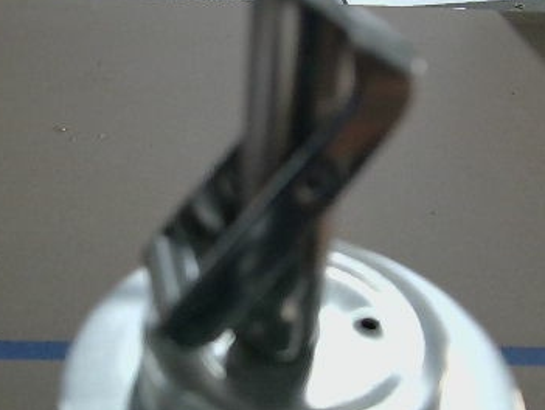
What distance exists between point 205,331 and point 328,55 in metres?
0.07

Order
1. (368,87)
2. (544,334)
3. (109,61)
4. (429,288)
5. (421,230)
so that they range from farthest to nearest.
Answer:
(109,61), (421,230), (544,334), (429,288), (368,87)

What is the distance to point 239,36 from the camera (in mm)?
560

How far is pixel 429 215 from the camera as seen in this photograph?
0.39 metres

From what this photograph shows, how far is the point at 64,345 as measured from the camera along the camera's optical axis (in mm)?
293

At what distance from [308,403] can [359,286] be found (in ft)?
0.13

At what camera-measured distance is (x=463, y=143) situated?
17.97 inches

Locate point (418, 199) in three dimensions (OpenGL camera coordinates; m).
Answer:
(0.080, 0.003, -0.403)

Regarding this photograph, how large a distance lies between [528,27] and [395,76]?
0.54 meters

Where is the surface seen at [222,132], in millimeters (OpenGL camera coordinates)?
(-31, 45, -443)

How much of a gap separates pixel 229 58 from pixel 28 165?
0.623ft

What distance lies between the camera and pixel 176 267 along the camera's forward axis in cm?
16.6

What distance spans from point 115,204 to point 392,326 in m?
0.23

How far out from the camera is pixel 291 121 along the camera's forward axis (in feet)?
0.47

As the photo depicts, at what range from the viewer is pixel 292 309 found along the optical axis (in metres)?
0.16

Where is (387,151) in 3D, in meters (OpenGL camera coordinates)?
(0.070, 0.033, -0.441)

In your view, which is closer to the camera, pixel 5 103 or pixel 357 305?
pixel 357 305

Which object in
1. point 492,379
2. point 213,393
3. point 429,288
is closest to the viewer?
point 213,393

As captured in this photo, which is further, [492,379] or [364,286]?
[492,379]

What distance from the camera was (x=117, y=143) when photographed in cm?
42.1

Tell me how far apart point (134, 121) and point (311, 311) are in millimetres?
308

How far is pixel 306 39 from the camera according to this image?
134 millimetres

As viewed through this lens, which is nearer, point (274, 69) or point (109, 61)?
point (274, 69)
